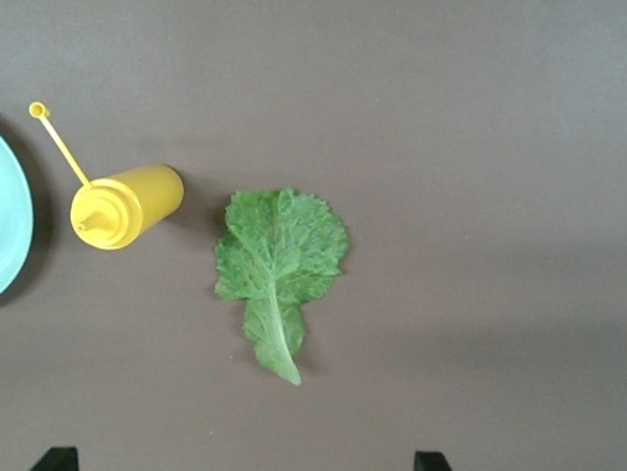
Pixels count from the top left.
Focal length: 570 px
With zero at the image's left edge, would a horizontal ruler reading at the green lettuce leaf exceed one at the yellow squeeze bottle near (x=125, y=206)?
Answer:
yes
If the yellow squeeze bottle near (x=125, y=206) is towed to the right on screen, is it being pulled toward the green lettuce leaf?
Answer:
yes
